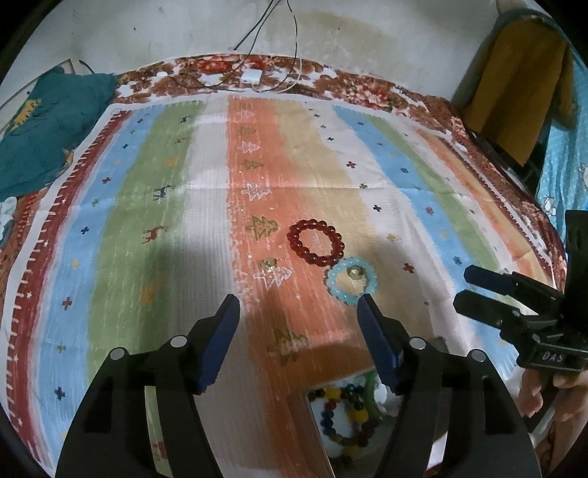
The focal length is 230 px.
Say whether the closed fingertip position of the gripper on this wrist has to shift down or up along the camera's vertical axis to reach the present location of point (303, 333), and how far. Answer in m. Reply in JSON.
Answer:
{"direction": "down", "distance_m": 0.056}

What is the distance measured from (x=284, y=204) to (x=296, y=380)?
22.9cm

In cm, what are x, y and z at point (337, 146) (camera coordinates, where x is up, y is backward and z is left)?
(21.2, -46.1, -8.8)

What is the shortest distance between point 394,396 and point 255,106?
649 mm

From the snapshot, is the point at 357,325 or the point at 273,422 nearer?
the point at 273,422

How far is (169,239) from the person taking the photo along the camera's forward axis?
0.24 m

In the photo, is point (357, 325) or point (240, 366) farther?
point (357, 325)

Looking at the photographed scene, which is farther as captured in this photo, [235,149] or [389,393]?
[235,149]

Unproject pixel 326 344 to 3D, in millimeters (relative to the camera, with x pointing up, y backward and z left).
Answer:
(-104, -214, -29)

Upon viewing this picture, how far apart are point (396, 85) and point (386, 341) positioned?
1.24 m

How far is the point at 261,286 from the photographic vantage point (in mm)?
238

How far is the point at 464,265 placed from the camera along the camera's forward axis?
12.95 inches

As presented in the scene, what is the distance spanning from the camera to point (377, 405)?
175mm

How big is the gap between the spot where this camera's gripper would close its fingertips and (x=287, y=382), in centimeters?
11.0

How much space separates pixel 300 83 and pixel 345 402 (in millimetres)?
877

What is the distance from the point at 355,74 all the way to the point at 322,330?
1.07 meters

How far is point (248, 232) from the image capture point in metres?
0.28

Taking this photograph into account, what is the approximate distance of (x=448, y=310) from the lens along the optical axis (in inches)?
10.20

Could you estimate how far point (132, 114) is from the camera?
419 mm

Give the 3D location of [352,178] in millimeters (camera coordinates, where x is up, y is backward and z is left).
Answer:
(119, -395, -99)

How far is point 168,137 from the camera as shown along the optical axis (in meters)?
0.37

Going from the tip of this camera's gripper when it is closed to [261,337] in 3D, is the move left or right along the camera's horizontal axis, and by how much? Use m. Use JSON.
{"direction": "left", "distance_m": 0.035}

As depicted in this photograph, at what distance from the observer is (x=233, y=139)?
0.40 meters

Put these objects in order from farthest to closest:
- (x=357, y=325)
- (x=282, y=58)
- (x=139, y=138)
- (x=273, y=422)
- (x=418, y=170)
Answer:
1. (x=282, y=58)
2. (x=418, y=170)
3. (x=139, y=138)
4. (x=357, y=325)
5. (x=273, y=422)

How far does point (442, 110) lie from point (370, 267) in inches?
44.39

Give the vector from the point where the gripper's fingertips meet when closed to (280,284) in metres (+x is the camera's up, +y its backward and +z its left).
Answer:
(-0.011, -0.114, 0.019)

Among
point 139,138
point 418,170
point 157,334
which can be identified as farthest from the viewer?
point 418,170
